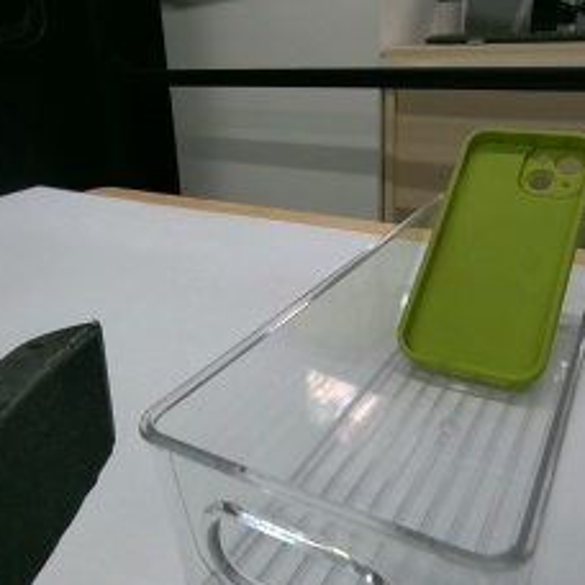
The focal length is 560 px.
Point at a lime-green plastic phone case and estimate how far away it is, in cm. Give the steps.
Location: (486, 304)
Endpoints: (434, 232), (568, 266)
Size in pixels = sqrt((568 - 434)^2 + (266 - 232)^2) = 138 px
Physical size ≈ 7.4 cm
Depth = focal length * physical size / size in pixels = 560 * 7.4 / 138 = 30.0 cm
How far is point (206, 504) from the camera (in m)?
0.140
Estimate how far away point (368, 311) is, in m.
0.264
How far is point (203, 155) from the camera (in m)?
1.847
